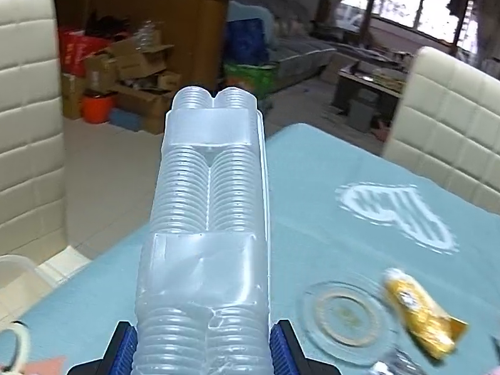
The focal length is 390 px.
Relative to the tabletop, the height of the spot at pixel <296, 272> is 0.0cm.
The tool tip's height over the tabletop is 10.2cm.
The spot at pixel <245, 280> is 12.9cm above the tabletop.
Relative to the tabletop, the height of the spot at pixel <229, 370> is 12.1cm.
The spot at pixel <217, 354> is 12.2cm above the tabletop.
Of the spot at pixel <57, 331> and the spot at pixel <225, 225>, the spot at pixel <57, 331> is lower.
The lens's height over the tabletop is 21.1cm.
